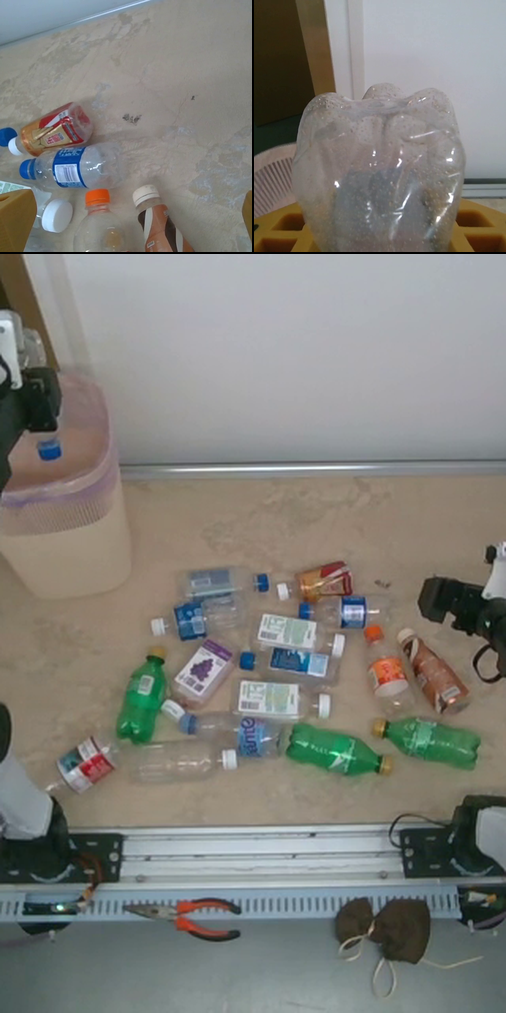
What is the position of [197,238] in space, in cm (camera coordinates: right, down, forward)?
(8.3, 12.9, 23.3)

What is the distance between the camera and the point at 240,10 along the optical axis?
34.6 centimetres

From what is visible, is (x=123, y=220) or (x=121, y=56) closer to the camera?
(x=123, y=220)

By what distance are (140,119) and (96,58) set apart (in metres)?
0.177

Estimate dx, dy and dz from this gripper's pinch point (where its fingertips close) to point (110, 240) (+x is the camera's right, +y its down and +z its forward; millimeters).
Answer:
(-23, 91, 132)

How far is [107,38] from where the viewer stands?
436 mm

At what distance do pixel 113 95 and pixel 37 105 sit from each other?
0.541ft

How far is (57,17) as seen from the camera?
57.5cm

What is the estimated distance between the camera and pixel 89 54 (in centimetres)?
43.2

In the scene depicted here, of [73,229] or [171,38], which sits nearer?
[73,229]

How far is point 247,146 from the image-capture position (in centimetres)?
25.4

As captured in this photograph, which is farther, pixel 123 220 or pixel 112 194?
pixel 112 194

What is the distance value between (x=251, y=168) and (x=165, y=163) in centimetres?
10.5

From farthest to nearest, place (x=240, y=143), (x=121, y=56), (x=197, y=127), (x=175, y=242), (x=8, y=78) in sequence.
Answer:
(x=8, y=78) > (x=121, y=56) > (x=197, y=127) > (x=240, y=143) > (x=175, y=242)

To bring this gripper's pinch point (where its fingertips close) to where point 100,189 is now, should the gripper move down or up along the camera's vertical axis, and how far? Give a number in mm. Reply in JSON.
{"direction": "down", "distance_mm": 45}

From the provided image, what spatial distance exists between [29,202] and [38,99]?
370mm

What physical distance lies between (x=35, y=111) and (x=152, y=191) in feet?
0.952

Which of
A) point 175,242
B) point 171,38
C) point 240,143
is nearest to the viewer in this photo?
point 175,242

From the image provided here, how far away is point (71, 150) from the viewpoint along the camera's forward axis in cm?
28.0

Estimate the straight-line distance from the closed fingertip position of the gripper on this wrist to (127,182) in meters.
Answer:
0.201

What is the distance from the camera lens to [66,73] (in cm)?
43.1

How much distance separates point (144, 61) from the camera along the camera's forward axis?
0.373 meters

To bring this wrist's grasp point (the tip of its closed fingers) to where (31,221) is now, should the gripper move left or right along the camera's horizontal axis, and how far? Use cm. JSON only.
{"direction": "left", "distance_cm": 4.9}

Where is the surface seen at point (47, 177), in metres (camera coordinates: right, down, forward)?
(-0.104, 0.068, 0.281)

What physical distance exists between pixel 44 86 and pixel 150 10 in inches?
10.74

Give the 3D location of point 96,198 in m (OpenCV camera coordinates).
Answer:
(-0.035, 0.087, 0.251)

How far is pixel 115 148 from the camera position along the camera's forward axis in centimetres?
27.1
